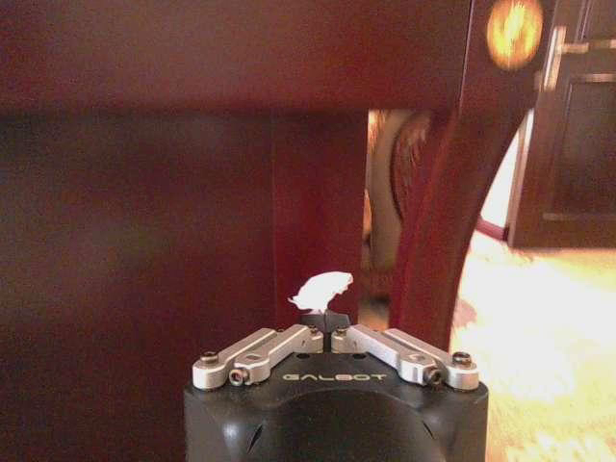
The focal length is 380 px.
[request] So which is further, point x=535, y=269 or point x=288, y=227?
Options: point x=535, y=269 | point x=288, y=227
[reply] point x=535, y=269
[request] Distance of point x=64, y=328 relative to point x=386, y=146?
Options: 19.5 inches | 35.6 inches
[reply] 35.6 inches
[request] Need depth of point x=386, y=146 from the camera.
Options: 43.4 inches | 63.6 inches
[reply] 43.4 inches
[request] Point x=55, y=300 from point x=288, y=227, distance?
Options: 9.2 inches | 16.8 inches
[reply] 16.8 inches
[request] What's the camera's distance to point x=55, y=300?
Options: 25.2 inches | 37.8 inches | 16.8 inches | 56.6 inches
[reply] 25.2 inches
